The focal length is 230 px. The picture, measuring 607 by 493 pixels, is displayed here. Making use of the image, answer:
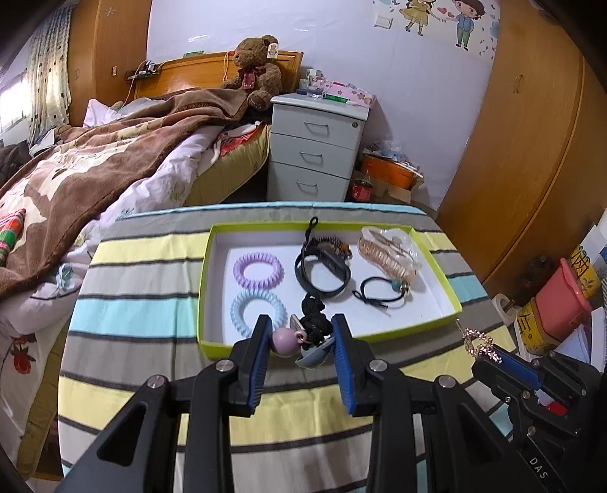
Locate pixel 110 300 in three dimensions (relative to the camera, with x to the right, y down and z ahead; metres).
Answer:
(-0.221, 0.046, 0.203)

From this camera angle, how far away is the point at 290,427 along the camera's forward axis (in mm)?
157

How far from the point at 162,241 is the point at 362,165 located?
1044mm

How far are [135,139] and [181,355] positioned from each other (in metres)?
0.970

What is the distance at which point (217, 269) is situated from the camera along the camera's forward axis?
0.834 feet

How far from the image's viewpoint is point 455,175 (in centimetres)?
112.3

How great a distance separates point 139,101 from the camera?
112.7 cm

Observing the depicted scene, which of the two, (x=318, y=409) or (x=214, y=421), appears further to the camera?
(x=318, y=409)

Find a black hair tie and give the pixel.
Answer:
(312, 329)

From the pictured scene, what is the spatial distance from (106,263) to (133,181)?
358mm

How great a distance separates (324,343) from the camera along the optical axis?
107 millimetres

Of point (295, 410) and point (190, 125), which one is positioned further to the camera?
point (190, 125)

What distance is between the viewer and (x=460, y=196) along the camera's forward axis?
3.355ft

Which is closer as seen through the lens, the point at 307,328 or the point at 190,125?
the point at 307,328

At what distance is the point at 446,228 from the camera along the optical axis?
1163mm

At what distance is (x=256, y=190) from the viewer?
47.35 inches

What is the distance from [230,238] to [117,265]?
163mm

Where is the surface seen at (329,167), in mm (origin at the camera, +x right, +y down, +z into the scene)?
(127, -412, 966)
